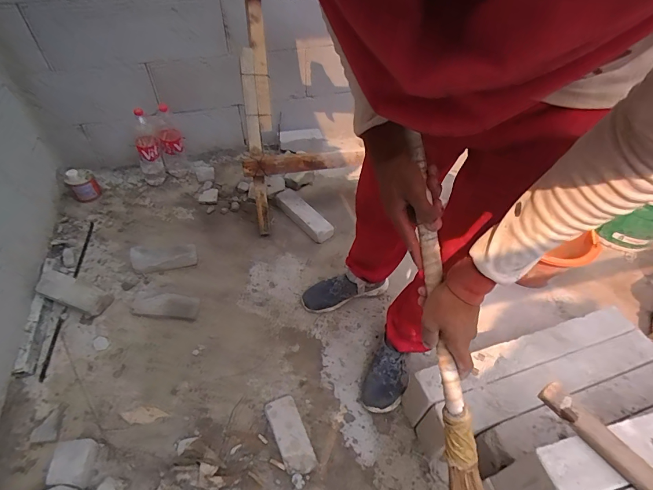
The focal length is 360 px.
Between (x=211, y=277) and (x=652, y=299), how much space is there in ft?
4.81

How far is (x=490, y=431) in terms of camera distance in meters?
0.76

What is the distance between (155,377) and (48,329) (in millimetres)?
375

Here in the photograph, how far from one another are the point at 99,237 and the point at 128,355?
0.52 m

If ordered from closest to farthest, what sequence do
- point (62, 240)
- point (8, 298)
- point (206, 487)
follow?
point (206, 487), point (8, 298), point (62, 240)

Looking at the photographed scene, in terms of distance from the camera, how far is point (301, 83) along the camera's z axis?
1472 mm

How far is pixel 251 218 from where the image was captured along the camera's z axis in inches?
55.37

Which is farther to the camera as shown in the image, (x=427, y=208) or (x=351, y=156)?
(x=351, y=156)

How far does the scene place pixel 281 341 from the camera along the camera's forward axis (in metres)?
1.06

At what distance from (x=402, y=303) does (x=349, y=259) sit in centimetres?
22.1

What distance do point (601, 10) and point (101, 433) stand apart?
1.13 m

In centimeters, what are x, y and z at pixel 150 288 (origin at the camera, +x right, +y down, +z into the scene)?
(-54.7, 13.4, 113.0)

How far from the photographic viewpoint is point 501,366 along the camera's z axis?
83.6 centimetres

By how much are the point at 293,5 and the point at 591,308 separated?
1434 mm

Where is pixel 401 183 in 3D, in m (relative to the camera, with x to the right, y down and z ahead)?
(0.103, -0.084, 0.499)

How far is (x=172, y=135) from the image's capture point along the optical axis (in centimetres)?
136.7

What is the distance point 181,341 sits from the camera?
1052 mm

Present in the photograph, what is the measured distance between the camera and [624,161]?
338mm

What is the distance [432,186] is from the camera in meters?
0.50

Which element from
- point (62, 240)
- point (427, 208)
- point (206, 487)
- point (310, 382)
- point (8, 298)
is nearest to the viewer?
point (427, 208)

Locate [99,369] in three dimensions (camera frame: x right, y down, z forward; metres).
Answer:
(-0.613, 0.335, 0.983)

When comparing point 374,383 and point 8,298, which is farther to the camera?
point 8,298

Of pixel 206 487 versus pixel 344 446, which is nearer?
pixel 206 487
